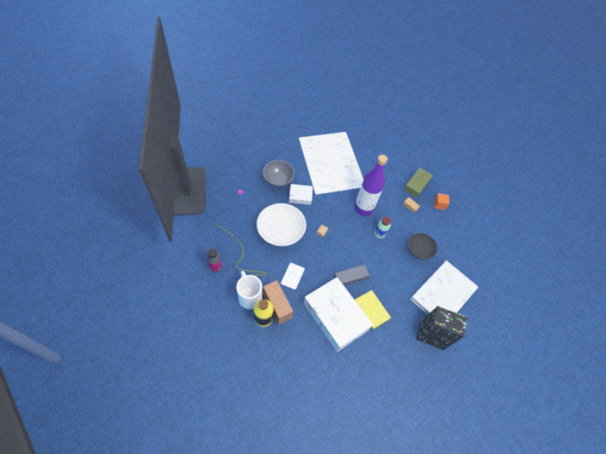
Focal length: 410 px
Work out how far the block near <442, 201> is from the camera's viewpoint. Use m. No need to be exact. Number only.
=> 1.6
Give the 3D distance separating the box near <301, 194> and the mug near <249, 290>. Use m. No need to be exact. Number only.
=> 0.4
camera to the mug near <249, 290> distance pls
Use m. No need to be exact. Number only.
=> 1.4
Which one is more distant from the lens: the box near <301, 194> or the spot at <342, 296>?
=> box near <301, 194>
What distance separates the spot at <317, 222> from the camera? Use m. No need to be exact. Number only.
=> 1.6
